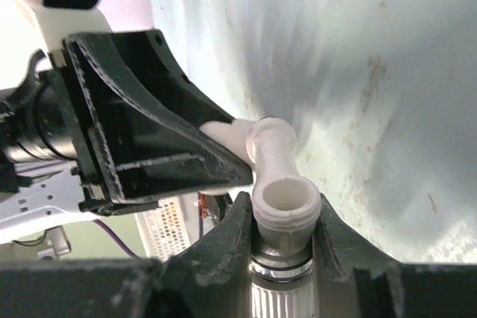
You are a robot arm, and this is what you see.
Question: How far must the arm move sideways so the gripper is aligned with the white faucet located at x=287, y=199 (millimetres)?
Answer: Right by 1 mm.

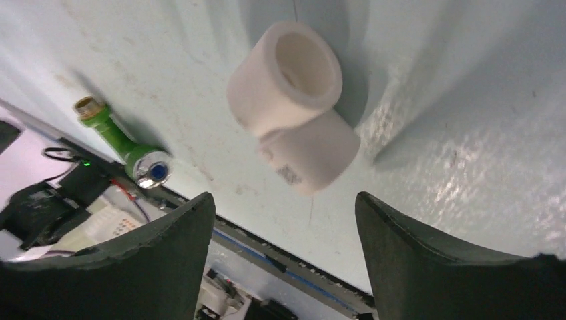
Question: How far must the arm move sideways so the gripper is aligned with the stubby white elbow pipe fitting (millimetres)?
Answer: Right by 4 mm.

